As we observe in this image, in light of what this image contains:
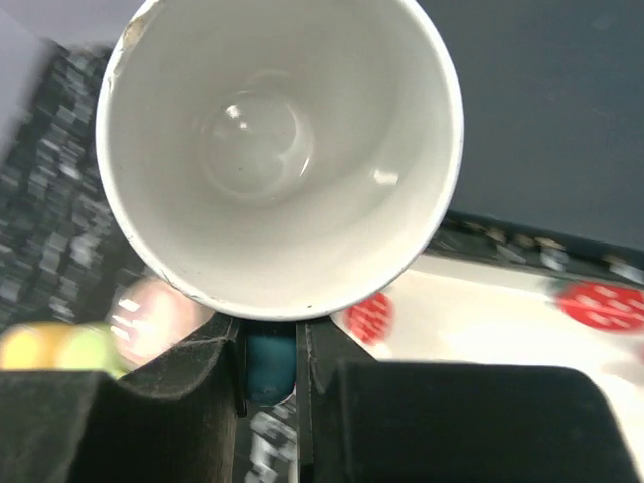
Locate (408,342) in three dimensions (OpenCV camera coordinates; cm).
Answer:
(7.9, 9.4, 40.7)

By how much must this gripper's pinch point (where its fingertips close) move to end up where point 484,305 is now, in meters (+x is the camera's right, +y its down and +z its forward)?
(0.162, 0.038, 0.252)

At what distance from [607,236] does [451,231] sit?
0.13 m

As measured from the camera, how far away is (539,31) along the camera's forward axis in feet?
1.42

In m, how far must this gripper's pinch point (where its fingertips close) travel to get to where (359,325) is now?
0.29

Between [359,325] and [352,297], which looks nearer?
[352,297]

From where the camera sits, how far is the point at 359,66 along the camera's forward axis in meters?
0.12

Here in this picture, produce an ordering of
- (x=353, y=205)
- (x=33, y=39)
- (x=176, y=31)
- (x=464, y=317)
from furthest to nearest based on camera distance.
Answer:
(x=33, y=39)
(x=464, y=317)
(x=353, y=205)
(x=176, y=31)

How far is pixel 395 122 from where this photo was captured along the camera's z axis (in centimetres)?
11.7

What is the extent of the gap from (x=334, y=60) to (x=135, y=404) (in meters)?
0.10

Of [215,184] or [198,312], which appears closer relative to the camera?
[215,184]

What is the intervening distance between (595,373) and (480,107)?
253 millimetres

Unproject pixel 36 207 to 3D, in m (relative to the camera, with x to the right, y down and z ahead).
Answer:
(-0.425, -0.050, 0.622)

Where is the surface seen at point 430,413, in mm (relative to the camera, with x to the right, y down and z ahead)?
(8, 12, 32)

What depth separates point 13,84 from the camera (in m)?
0.72

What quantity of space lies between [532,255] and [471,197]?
7.8cm

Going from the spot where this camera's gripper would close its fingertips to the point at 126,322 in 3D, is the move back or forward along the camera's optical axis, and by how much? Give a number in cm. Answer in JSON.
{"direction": "forward", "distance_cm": 22.1}

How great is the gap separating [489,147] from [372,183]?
32.3 centimetres

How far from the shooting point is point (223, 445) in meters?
0.08

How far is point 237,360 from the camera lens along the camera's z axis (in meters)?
0.10

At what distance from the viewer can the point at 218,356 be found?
0.09m

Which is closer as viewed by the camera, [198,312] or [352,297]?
[352,297]

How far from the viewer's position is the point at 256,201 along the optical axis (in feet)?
0.46

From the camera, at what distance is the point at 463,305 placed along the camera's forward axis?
40.5 cm

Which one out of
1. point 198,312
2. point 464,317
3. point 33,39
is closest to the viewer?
point 198,312

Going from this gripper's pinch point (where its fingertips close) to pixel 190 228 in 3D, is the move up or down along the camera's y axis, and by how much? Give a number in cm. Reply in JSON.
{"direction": "up", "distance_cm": 2.2}

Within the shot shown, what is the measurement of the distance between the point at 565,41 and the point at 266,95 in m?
0.40
